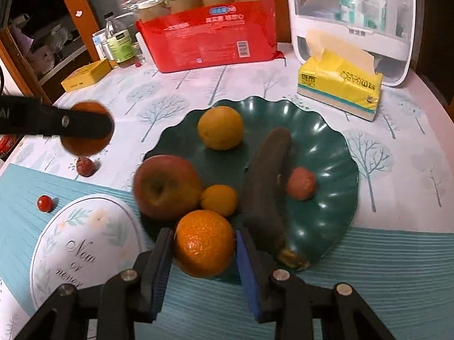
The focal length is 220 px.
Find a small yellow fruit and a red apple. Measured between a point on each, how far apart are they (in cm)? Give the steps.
Small yellow fruit: at (219, 198), depth ≈ 19.4 cm
Red apple: at (166, 185), depth ≈ 18.7 cm
Offset in the image plane ≈ 4.8 cm
Depth offset = 19.4 − 18.7 = 0.7 cm
Straight-line distance = √(offset in the image plane² + depth offset²) = √(4.8² + 0.7²) = 4.9 cm
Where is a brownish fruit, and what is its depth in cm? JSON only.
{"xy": [300, 187], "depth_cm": 18.7}
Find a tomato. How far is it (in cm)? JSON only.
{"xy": [44, 203], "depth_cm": 27.6}
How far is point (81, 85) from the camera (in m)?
0.604
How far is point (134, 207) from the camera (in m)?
0.255
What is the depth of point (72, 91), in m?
0.631
